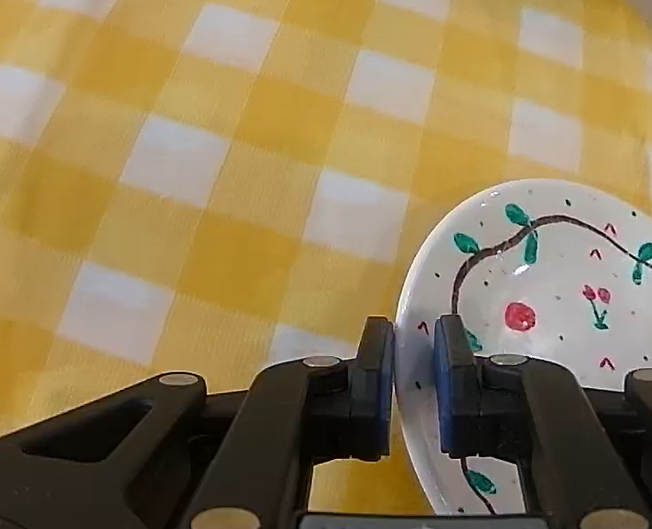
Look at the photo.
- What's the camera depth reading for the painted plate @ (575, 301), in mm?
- 188 mm
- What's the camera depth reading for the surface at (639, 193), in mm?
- 240 mm
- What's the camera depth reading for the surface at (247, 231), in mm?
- 209 mm
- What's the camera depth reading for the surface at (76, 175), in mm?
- 205 mm
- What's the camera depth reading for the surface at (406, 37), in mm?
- 249 mm
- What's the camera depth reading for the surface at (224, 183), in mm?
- 214 mm
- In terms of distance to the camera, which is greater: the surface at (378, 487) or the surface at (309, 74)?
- the surface at (309, 74)
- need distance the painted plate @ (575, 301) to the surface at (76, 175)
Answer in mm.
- 162 mm
